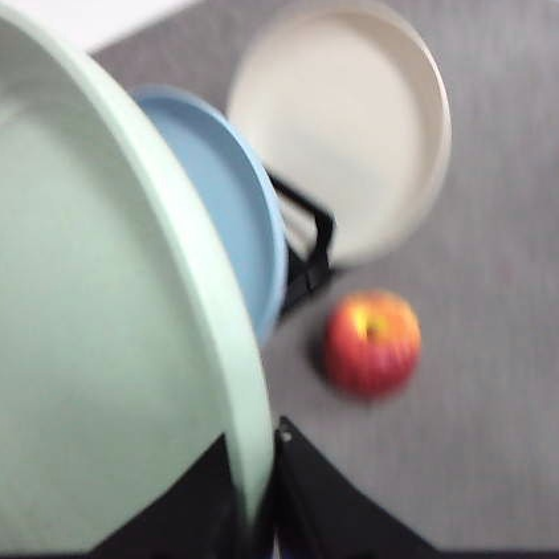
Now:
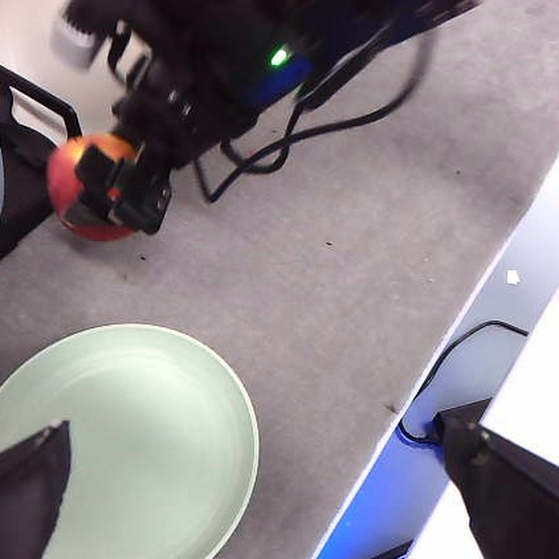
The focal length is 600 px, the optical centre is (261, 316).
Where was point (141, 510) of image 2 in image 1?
out of view
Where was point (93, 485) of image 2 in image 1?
out of view
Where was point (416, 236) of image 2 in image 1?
out of view
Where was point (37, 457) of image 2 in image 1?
on the gripper
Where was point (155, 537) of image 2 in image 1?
out of view
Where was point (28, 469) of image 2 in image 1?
on the gripper
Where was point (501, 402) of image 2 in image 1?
out of view
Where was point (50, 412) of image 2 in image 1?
out of view
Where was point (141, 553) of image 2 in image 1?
out of view
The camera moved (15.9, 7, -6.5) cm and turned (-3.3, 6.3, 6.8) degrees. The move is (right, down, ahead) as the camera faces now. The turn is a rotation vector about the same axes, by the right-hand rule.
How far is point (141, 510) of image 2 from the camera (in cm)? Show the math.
Match in image 1: out of view, so can't triangulate
Depth ≈ 42.2 cm
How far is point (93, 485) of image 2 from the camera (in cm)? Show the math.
Match in image 1: out of view, so can't triangulate
Depth ≈ 43.3 cm
